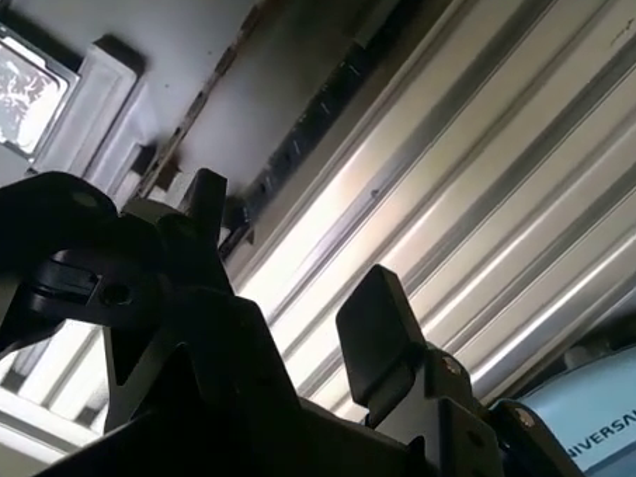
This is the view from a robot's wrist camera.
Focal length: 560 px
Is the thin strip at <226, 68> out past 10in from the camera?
No.
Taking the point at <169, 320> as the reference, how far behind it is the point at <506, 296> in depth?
6.3in.
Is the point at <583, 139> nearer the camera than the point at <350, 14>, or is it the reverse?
The point at <350, 14>.
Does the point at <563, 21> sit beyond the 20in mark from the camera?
No.
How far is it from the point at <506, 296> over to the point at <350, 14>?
5.5in.
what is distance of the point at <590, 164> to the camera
9.0in.
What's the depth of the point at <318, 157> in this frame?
8.2in.
